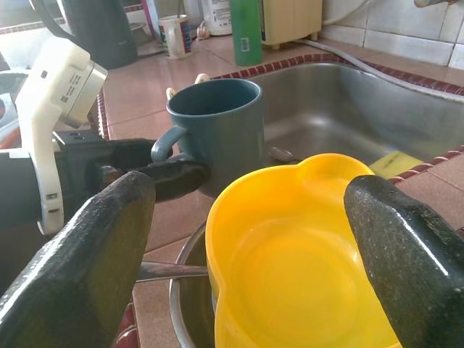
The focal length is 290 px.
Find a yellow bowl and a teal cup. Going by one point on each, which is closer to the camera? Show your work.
Yellow bowl: pixel (291, 284), depth: about 16.5 cm
Teal cup: pixel (216, 115), depth: about 21.7 cm
Comparison: 16.5 < 21.7
Answer: yellow bowl
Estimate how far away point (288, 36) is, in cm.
67.3
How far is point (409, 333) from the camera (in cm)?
6.6
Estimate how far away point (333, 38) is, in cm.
71.2
